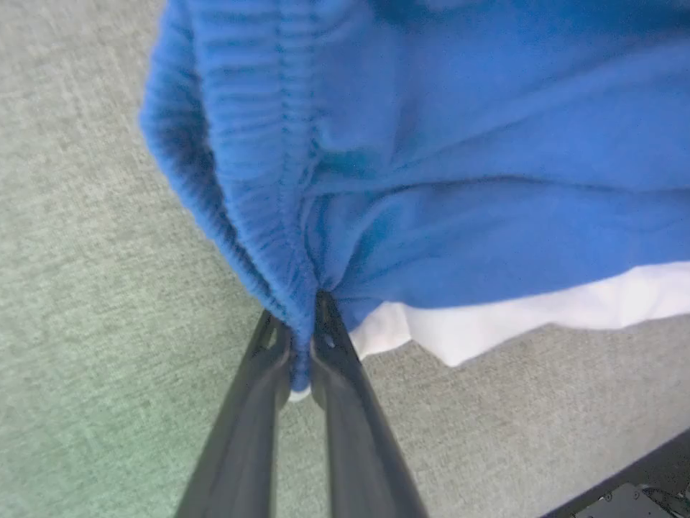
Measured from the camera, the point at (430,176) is 0.090 metres away.
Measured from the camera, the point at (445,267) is 0.093 metres away.
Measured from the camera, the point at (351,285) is 0.091 metres away.
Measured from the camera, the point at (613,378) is 0.119 metres away.
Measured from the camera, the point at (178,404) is 0.085 metres away.
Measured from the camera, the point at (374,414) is 0.064 metres away.
